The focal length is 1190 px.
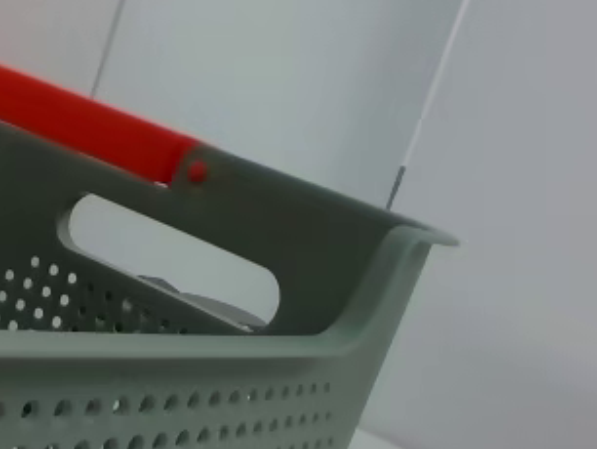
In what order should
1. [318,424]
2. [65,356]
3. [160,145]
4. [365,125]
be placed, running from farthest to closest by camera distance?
[365,125], [160,145], [318,424], [65,356]

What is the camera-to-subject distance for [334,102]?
0.824 meters

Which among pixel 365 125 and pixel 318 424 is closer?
pixel 318 424

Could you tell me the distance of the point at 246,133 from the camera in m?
0.748

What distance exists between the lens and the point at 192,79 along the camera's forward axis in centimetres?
68.2

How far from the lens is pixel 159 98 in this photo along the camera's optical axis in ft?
2.171

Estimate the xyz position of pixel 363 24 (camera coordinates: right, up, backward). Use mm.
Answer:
(43, 134, -820)

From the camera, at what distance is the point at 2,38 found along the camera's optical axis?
549mm

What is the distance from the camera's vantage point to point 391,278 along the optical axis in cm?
35.4

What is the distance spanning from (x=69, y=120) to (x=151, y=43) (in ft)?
0.459

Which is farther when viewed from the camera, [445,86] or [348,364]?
[445,86]

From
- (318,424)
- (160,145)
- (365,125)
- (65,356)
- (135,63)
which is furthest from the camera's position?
(365,125)

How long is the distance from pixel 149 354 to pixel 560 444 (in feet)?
2.292

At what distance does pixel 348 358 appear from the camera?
369mm

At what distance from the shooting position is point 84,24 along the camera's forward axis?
23.31 inches

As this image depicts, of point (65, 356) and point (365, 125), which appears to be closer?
point (65, 356)

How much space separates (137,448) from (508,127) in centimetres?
68.7

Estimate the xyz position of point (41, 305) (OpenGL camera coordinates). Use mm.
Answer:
(-110, -35, -504)

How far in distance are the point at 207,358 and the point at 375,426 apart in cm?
70.2

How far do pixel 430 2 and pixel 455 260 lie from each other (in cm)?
19.6

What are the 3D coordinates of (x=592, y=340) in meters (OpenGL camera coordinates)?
(0.211, -0.085, -0.894)

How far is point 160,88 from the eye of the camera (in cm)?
66.1

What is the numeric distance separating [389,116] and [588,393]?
9.78 inches
